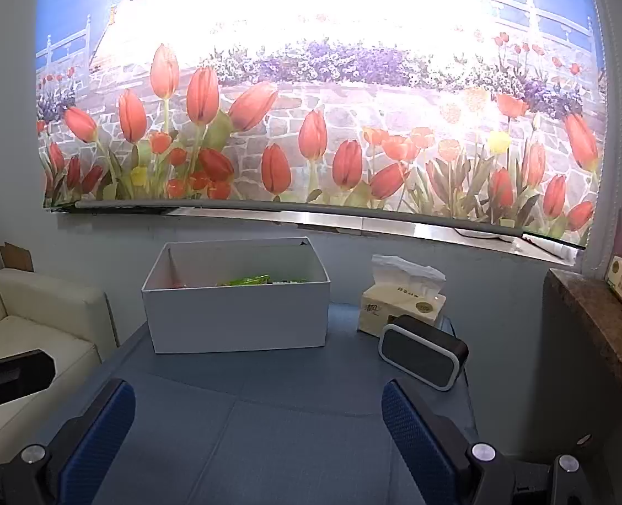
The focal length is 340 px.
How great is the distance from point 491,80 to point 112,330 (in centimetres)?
126.0

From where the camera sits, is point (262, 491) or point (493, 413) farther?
point (493, 413)

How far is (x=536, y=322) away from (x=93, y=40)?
4.282 feet

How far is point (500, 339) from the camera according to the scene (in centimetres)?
74.1

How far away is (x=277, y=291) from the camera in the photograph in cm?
49.3

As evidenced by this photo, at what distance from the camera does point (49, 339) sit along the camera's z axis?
836 mm

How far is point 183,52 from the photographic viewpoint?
607 mm

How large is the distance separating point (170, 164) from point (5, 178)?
0.800 m

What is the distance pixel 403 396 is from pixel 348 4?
0.681m

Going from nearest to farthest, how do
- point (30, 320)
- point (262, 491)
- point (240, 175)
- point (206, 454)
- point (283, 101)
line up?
point (262, 491)
point (206, 454)
point (283, 101)
point (240, 175)
point (30, 320)

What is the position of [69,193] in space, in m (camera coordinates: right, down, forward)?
(-0.655, -0.184, 0.756)

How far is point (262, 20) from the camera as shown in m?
0.564

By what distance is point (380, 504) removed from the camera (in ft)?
0.943

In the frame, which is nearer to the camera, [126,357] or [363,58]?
[126,357]

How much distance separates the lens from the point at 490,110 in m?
0.557

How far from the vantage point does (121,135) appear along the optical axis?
69.8cm

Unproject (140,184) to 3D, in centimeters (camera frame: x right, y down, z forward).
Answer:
(-39.5, -17.0, 71.9)

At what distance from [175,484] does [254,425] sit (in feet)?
0.422

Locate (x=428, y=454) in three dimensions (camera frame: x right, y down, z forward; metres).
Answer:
(0.036, 0.054, 0.079)

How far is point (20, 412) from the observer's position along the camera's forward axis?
553 millimetres

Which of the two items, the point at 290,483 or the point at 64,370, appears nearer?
the point at 290,483

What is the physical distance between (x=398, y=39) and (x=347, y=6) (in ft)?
0.379

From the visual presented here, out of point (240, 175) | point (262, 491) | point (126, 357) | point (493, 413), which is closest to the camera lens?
point (262, 491)
